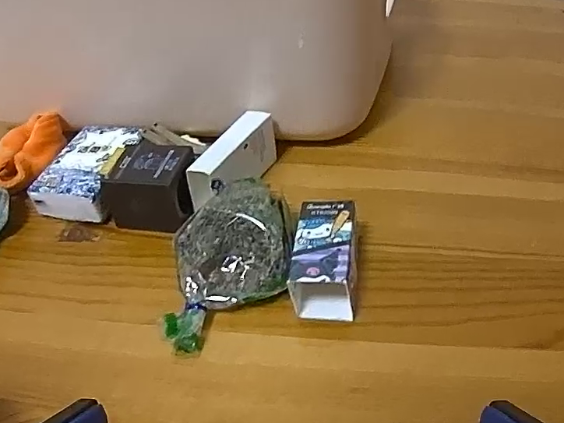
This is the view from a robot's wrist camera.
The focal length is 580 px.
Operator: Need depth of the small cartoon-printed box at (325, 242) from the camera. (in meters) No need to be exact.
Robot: Approx. 0.24 meters
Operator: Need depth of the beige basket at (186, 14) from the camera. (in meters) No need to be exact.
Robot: Approx. 0.27 meters
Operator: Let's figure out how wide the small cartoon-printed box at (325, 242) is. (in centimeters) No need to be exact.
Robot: Approx. 3 centimeters
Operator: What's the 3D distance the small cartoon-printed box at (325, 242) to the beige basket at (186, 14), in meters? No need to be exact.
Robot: Approx. 0.14 meters
